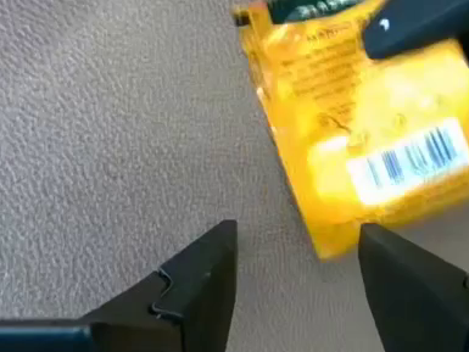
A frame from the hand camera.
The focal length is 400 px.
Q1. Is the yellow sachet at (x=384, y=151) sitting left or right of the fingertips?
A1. right

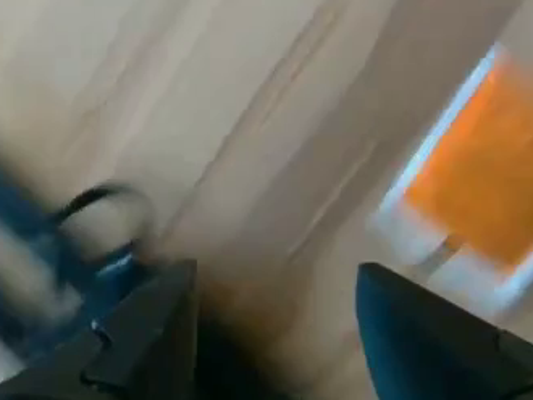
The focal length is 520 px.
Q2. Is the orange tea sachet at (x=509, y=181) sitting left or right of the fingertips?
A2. right

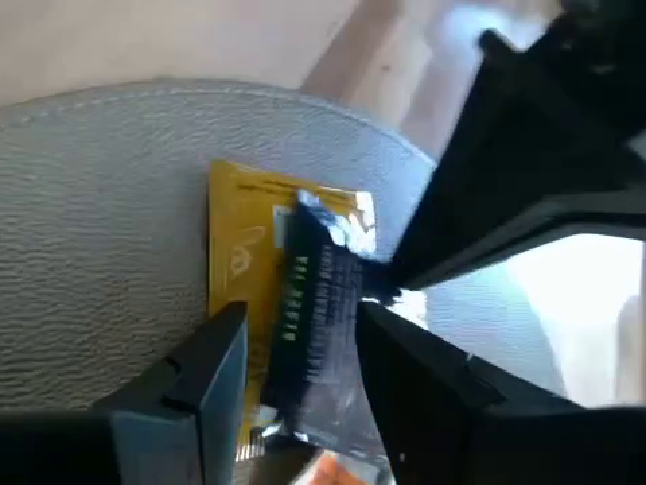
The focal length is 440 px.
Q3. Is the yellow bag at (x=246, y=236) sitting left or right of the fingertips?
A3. left

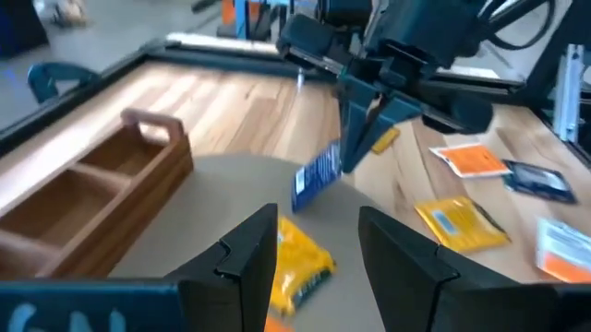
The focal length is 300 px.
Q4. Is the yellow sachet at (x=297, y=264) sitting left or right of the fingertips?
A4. left

